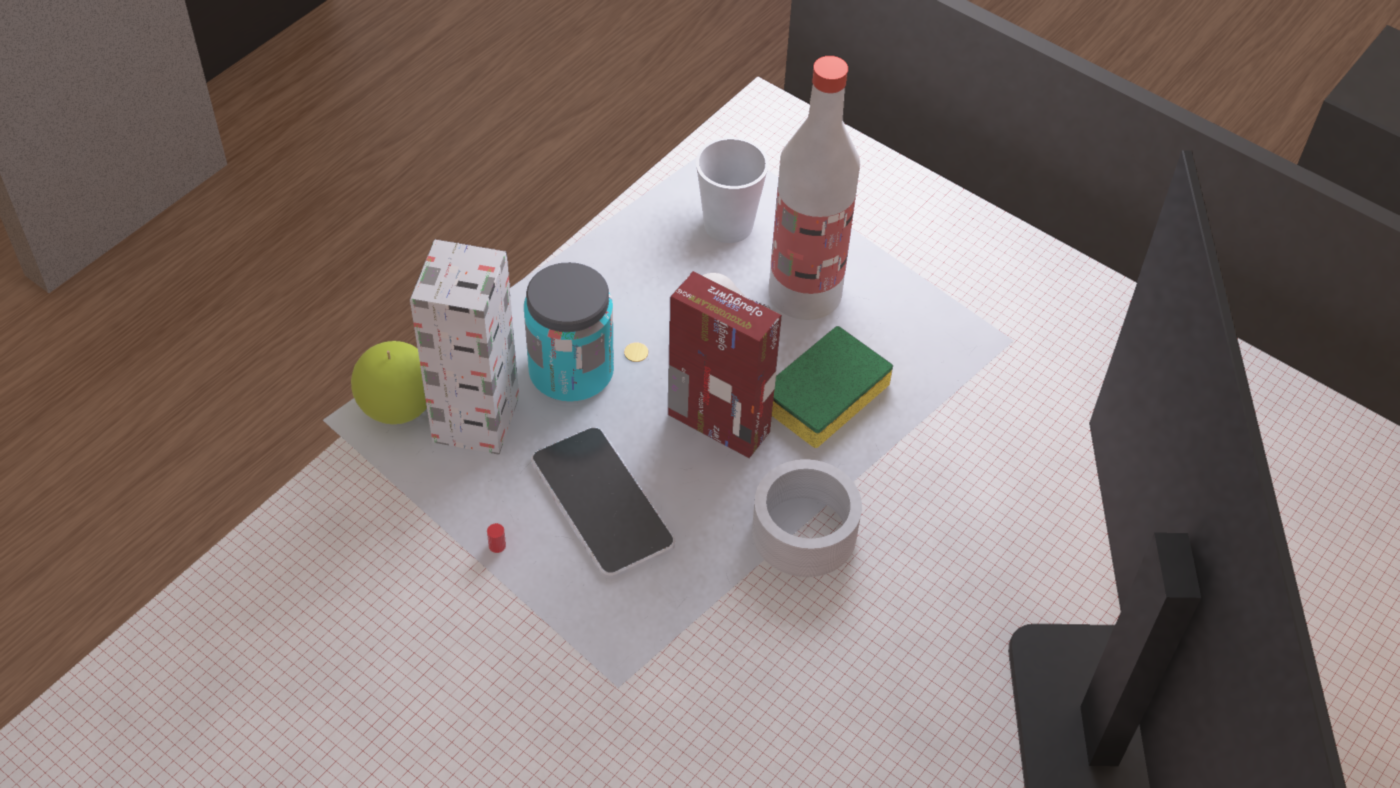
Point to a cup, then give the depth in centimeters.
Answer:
(730, 186), 173.6 centimeters

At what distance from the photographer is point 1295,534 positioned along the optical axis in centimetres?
160.8

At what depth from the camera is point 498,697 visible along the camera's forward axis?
148.2 cm

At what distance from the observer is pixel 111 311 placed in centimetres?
291.1

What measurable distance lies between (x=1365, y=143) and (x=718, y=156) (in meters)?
1.33

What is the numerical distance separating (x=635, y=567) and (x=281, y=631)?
31.6cm

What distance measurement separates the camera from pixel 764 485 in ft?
5.14

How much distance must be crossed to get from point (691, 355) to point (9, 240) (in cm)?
186.9

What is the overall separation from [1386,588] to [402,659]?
0.89 metres

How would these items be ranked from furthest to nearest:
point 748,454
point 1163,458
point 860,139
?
point 860,139 → point 748,454 → point 1163,458

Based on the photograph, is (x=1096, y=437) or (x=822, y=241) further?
(x=822, y=241)

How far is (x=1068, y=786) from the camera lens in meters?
1.44

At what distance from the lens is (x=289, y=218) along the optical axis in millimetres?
3053

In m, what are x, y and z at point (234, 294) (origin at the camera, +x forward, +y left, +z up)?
(2.942, 0.790, 0.169)

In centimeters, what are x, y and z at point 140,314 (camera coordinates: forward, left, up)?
(290.9, 93.9, 13.3)

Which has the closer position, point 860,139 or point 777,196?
point 777,196

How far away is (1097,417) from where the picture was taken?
154.8 centimetres

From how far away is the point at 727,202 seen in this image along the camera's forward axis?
1.75 m
